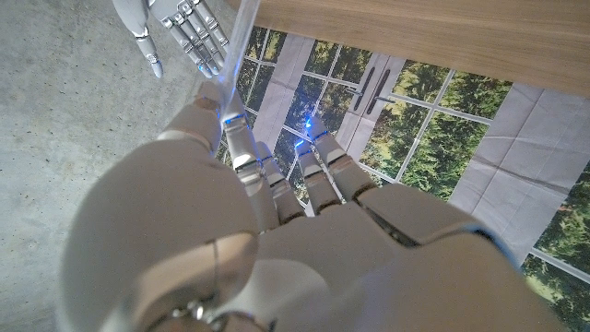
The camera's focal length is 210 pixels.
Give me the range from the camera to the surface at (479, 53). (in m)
0.408 m
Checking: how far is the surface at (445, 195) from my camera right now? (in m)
0.483 m
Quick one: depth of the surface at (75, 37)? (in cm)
61.4 cm
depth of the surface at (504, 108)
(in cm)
44.3 cm
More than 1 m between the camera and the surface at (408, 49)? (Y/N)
N
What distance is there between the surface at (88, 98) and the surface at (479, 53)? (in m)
1.080 m
